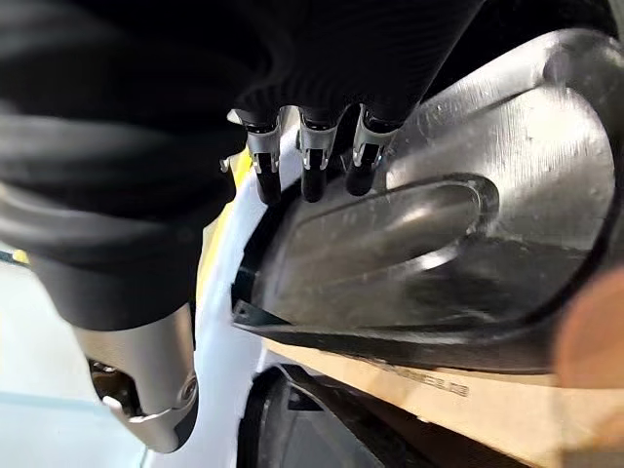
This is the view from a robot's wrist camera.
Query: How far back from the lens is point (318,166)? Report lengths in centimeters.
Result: 15.5 centimeters
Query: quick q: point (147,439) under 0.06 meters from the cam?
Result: no
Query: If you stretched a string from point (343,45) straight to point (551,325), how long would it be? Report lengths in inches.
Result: 3.6 inches
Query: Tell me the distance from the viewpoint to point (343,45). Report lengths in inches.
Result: 2.5 inches
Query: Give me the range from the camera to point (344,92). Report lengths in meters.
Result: 0.078 meters
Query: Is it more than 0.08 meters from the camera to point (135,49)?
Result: no
